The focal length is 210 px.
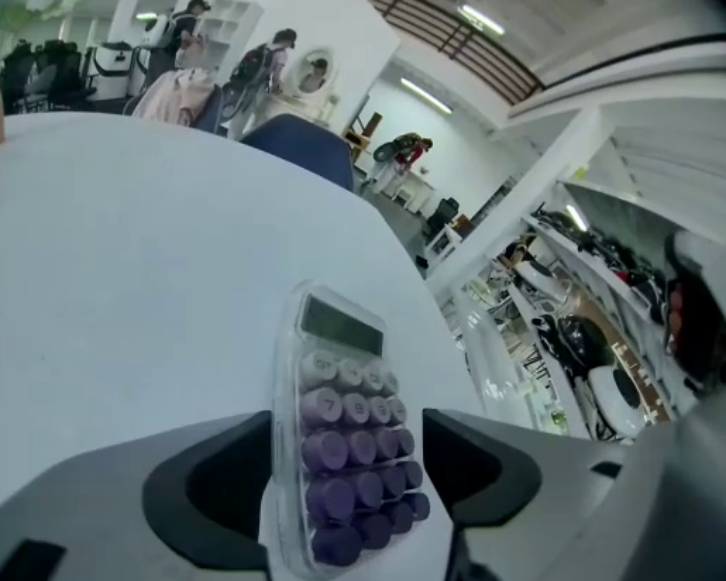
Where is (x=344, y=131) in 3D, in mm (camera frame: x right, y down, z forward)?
(-170, -1720, 2035)

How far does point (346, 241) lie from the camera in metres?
0.319

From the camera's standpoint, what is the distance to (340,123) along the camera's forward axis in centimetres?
213.9

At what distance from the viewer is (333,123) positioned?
2147 mm

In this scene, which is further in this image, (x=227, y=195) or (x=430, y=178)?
(x=430, y=178)

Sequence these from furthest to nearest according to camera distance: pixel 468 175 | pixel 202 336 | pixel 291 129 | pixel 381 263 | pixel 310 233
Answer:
pixel 468 175
pixel 291 129
pixel 381 263
pixel 310 233
pixel 202 336

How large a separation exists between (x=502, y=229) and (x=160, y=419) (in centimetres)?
205.1

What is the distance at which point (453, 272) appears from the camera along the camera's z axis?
6.274 ft

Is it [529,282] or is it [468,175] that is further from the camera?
[468,175]

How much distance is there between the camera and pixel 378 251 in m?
0.358

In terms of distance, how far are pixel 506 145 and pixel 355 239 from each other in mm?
5292

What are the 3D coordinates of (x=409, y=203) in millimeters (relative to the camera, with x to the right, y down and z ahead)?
(1027, -1910, 4530)

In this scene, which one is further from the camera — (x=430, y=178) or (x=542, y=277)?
(x=430, y=178)

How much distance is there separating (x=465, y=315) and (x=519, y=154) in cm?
445.9

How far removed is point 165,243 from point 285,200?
193mm

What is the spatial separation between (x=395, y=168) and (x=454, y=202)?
1.515 m

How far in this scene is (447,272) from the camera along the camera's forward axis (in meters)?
1.976

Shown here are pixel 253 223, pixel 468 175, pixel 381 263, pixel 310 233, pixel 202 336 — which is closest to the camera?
pixel 202 336

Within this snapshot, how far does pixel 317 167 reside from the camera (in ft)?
2.130

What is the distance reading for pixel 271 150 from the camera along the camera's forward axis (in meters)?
0.567

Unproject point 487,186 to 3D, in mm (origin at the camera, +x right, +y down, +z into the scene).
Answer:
(2724, -2305, 4178)

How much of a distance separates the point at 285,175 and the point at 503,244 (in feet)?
6.133

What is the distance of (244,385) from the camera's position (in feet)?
0.384
